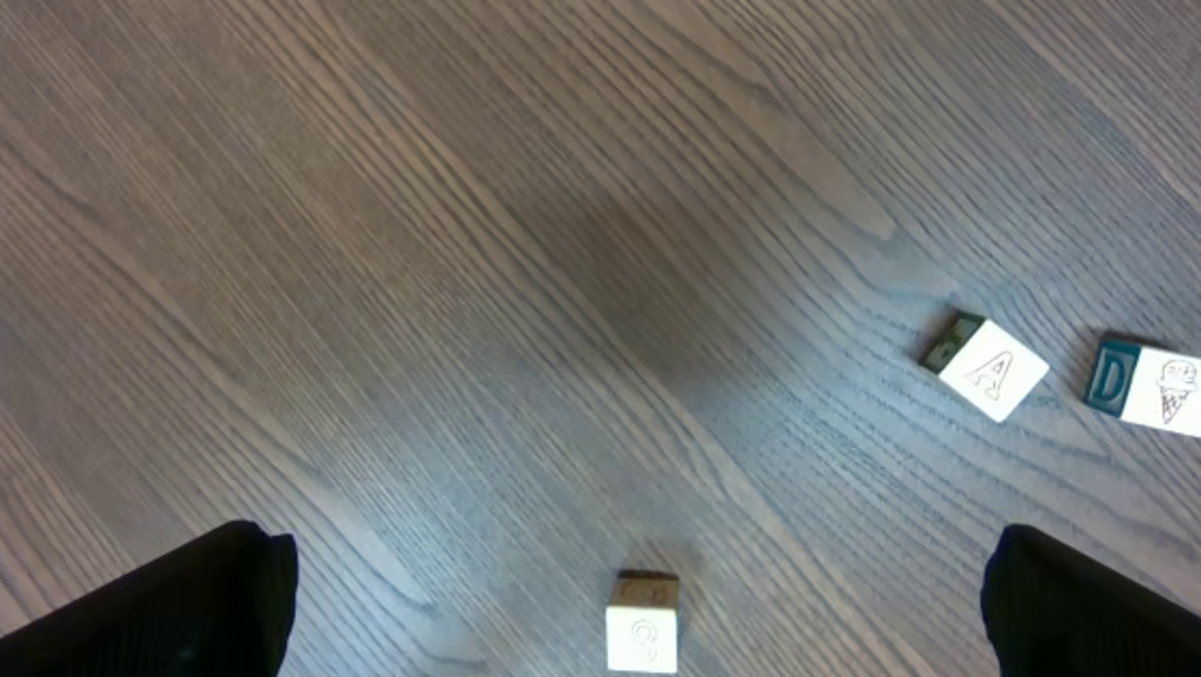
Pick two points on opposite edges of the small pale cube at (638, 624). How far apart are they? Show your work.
Physical size ≈ 3.0 cm
Opposite edges: (606, 624), (675, 624)
Size in the image = 675 - 606 = 69 px
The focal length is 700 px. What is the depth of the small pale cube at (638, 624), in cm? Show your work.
Depth = focal length × physical size / size in the image = 700 × 3.0 / 69 = 30.4 cm
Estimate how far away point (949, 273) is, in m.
0.301
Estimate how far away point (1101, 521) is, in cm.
30.0
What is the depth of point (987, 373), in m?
0.273
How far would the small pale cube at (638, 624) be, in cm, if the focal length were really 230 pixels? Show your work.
Depth = focal length × physical size / size in the image = 230 × 3.0 / 69 = 10.0 cm
